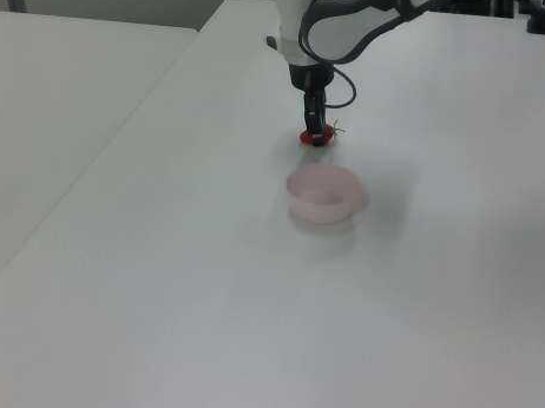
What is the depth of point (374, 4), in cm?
97.5
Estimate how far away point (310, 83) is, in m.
1.208
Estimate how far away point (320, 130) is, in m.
1.247
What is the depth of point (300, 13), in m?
1.119
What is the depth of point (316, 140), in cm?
128.9
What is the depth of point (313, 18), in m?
1.026
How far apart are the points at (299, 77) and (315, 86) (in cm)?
3.2
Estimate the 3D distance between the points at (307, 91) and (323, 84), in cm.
3.0
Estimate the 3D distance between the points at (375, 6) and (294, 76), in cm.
25.9
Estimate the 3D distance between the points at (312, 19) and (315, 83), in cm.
19.5
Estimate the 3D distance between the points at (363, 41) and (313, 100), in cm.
22.4
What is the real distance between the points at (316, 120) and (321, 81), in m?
0.066
